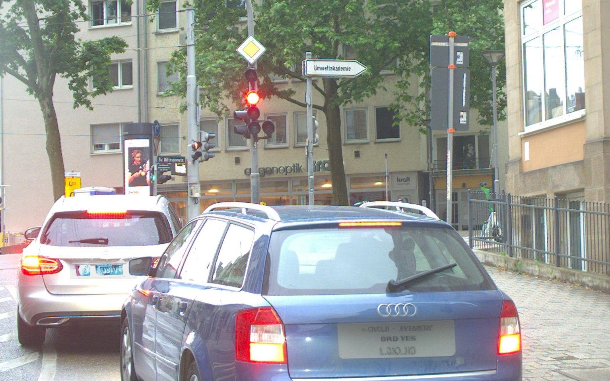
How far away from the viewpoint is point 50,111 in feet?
219

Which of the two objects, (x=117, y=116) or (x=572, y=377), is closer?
(x=572, y=377)

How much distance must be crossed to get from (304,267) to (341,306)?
273mm

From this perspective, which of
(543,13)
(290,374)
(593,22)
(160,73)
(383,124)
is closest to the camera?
(290,374)

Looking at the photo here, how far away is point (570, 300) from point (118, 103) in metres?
50.4

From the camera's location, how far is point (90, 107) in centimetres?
6595

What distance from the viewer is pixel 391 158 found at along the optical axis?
5883 cm

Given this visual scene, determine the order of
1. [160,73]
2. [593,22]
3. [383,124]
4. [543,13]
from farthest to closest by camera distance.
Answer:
[160,73] > [383,124] > [543,13] > [593,22]

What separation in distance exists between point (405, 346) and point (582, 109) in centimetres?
1451

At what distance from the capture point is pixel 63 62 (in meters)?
54.1

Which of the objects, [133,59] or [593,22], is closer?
[593,22]

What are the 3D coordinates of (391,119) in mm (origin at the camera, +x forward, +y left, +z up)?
(64719, -4095, 3344)

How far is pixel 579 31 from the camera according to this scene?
22.9 metres

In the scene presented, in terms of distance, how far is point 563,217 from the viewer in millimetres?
20991

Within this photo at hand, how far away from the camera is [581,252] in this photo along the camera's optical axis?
68.0 feet

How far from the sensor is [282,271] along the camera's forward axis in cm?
673

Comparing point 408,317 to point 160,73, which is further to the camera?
point 160,73

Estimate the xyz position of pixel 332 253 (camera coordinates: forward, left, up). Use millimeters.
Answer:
(6778, -135, -311)

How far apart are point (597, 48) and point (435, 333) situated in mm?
17172

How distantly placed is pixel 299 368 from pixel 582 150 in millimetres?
14351

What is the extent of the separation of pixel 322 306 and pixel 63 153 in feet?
160

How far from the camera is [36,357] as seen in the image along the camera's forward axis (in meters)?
12.5

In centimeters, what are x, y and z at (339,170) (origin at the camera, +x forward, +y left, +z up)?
(5970, -150, 90)
